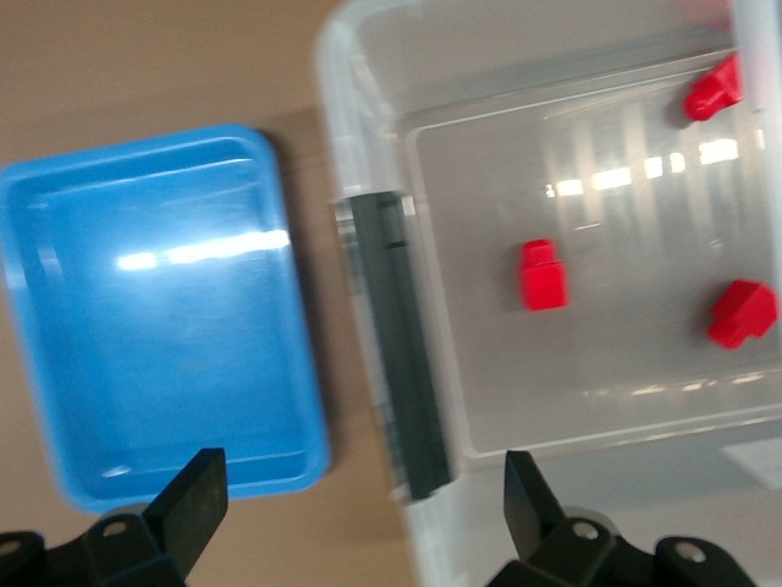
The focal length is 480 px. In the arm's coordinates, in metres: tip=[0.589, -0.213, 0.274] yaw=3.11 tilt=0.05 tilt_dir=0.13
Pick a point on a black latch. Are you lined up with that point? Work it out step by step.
Black latch: at (398, 356)
Spot straight below the gripper: (385, 391)
Error right in the picture ≈ 0.008 m
Error up in the picture ≈ 0.020 m
Picture right, in the arm's axes = (cos(yaw), sin(yaw)) = (cos(3.11), sin(3.11)) = (-1.000, 0.032)
Picture up, in the arm's axes = (-sin(yaw), cos(yaw)) = (-0.032, -1.000)
Move = error right · picture right + error up · picture up = 0.008 · (-1.000, 0.032) + 0.020 · (-0.032, -1.000) = (-0.009, -0.020) m
Target = tip + move = (0.589, -0.213) + (-0.009, -0.020) = (0.580, -0.233) m
Length of the move = √((-0.009)² + (-0.020)²) = 0.022 m
Lined up (within 0.02 m)? 0.022 ≥ 0.02, so no
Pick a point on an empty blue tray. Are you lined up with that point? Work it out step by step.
Empty blue tray: at (158, 319)
Spot straight below the gripper: (385, 391)
Error right in the picture ≈ -0.230 m
Error up in the picture ≈ 0.019 m
Picture right, in the arm's axes = (cos(yaw), sin(yaw)) = (cos(3.11), sin(3.11)) = (-1.000, 0.032)
Picture up, in the arm's axes = (-sin(yaw), cos(yaw)) = (-0.032, -1.000)
Move = error right · picture right + error up · picture up = -0.230 · (-1.000, 0.032) + 0.019 · (-0.032, -1.000) = (0.229, -0.026) m
Target = tip + move = (0.589, -0.213) + (0.229, -0.026) = (0.818, -0.239) m
Length of the move = √(0.229² + (-0.026)²) = 0.230 m
Lined up (within 0.02 m)? 0.230 ≥ 0.02, so no
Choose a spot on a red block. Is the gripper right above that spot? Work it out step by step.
Red block: at (541, 272)
Spot straight below the gripper: (385, 391)
Error right in the picture ≈ 0.119 m
Error up in the picture ≈ 0.059 m
Picture right, in the arm's axes = (cos(yaw), sin(yaw)) = (cos(3.11), sin(3.11)) = (-1.000, 0.032)
Picture up, in the arm's axes = (-sin(yaw), cos(yaw)) = (-0.032, -1.000)
Move = error right · picture right + error up · picture up = 0.119 · (-1.000, 0.032) + 0.059 · (-0.032, -1.000) = (-0.121, -0.055) m
Target = tip + move = (0.589, -0.213) + (-0.121, -0.055) = (0.468, -0.268) m
Length of the move = √((-0.121)² + (-0.055)²) = 0.133 m
Lined up (within 0.02 m)? 0.133 ≥ 0.02, so no
